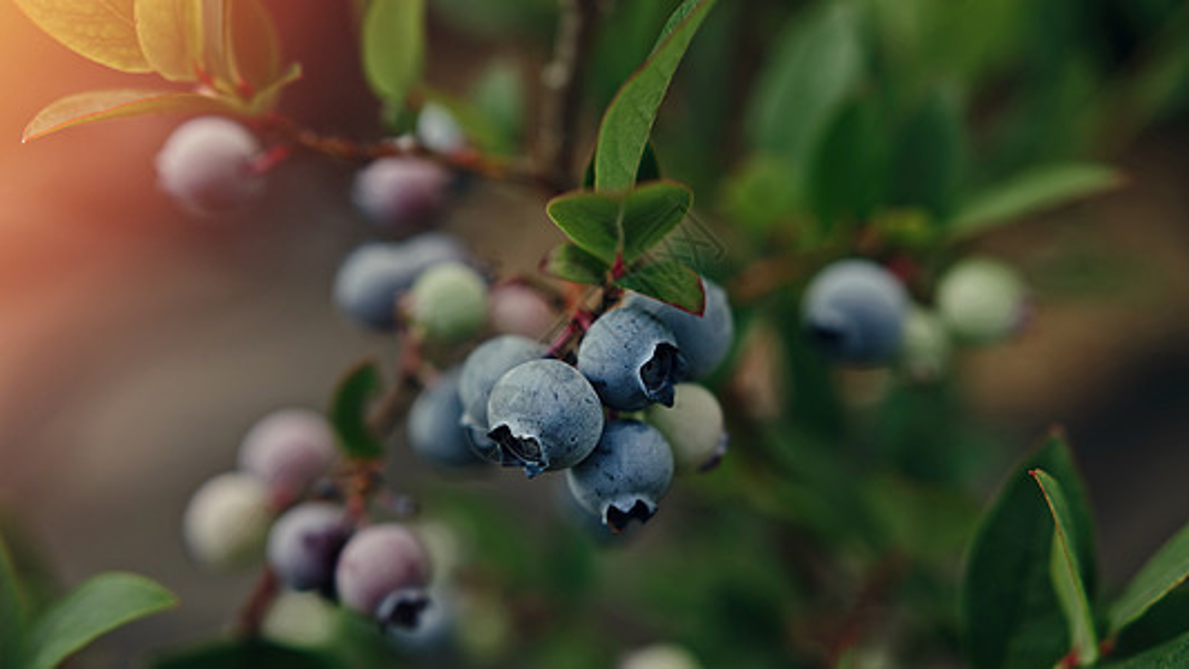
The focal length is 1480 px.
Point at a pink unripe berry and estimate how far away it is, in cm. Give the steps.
Location: (210, 166)
Edges: (157, 163), (262, 177)
Size in the image = √((262 - 157)² + (177 - 163)²) = 106 px
Actual size ≈ 1.4 cm
Depth = focal length · actual size / size in the image = 1480 · 1.4 / 106 = 19.5 cm
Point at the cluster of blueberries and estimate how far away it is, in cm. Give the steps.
Location: (590, 406)
Edges: (409, 435), (721, 362)
Size in the image = √((721 - 409)² + (435 - 362)²) = 320 px
Actual size ≈ 3.4 cm
Depth = focal length · actual size / size in the image = 1480 · 3.4 / 320 = 15.7 cm
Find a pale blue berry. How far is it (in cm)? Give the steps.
Location: (543, 415)
Edges: (489, 398), (598, 433)
Size in the image = √((598 - 489)² + (433 - 398)²) = 114 px
Actual size ≈ 1.2 cm
Depth = focal length · actual size / size in the image = 1480 · 1.2 / 114 = 15.6 cm
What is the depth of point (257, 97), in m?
0.18
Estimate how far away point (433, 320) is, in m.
0.19
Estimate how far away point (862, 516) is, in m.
0.24
